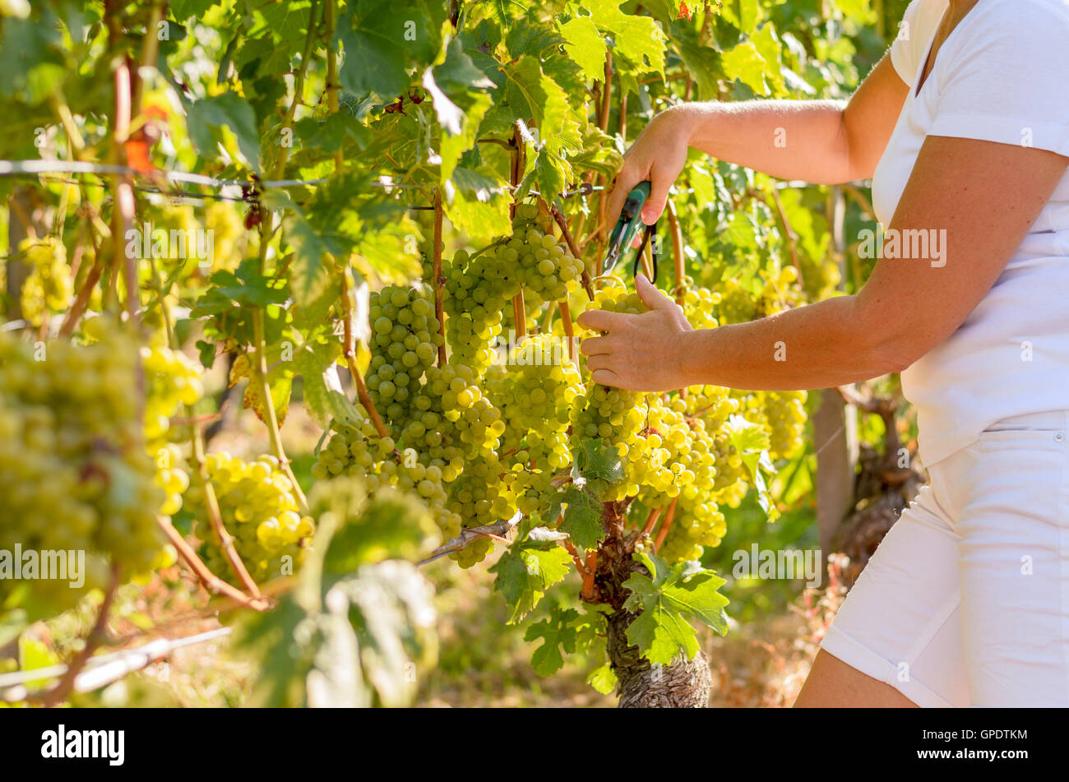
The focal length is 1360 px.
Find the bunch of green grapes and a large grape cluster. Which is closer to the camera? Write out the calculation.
Bunch of green grapes: pixel (612, 402), depth ≈ 150.7 cm
Large grape cluster: pixel (387, 469), depth ≈ 135.4 cm
Comparison: 135.4 < 150.7
Closer to the camera: large grape cluster
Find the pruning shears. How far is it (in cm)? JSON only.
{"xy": [630, 229], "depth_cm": 162.1}
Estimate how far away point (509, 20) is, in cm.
149.6
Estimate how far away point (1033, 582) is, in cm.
132.1
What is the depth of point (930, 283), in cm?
129.4
